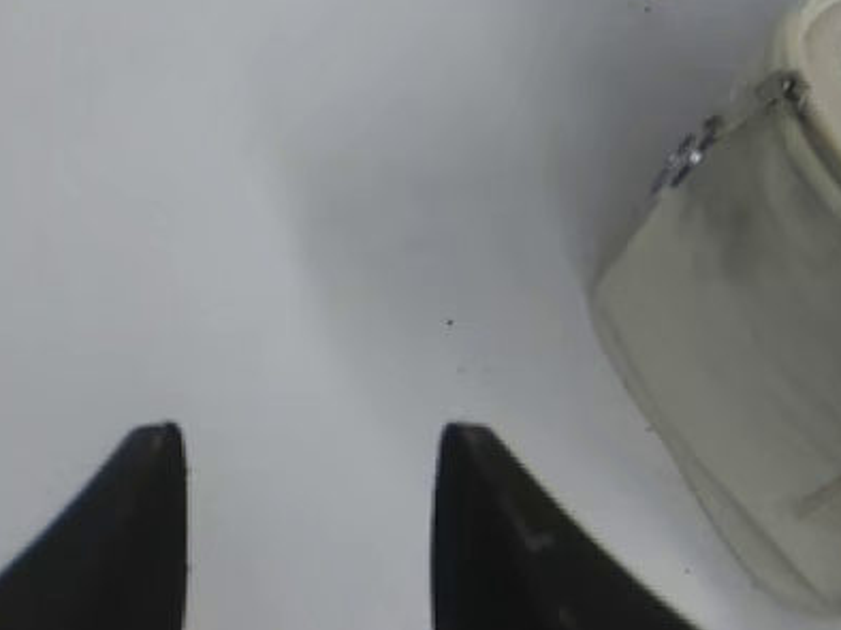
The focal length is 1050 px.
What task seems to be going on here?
Unclear; perhaps approaching the beige object.
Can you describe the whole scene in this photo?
A plain, pale surface with a few tiny dark specks fills most of the view. At the right edge is part of a beige or greyish object with a dark, shiny metallic-looking fitting near its top. Two dark gripper fingers reach in from the bottom, spread apart with nothing between them.
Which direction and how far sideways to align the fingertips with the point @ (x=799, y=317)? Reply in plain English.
Should be 126 millimeters to the right.
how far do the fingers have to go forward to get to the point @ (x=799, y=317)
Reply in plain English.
The point @ (x=799, y=317): 142 millimeters.
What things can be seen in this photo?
Two dark gripper fingers, a pale surface with small specks, and part of a beige object with a dark, shiny fitting.
